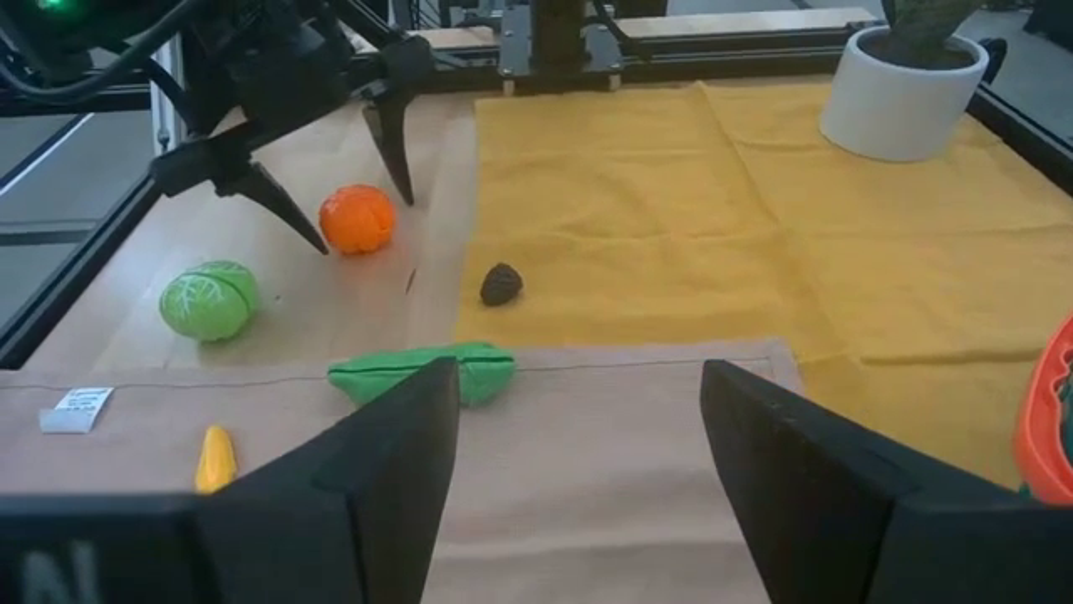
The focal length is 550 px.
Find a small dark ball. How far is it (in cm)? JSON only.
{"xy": [500, 287], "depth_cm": 34.0}
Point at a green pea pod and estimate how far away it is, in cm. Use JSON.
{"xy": [362, 376], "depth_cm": 27.6}
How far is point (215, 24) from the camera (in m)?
0.297
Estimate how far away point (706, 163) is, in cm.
45.2
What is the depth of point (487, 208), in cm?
41.9
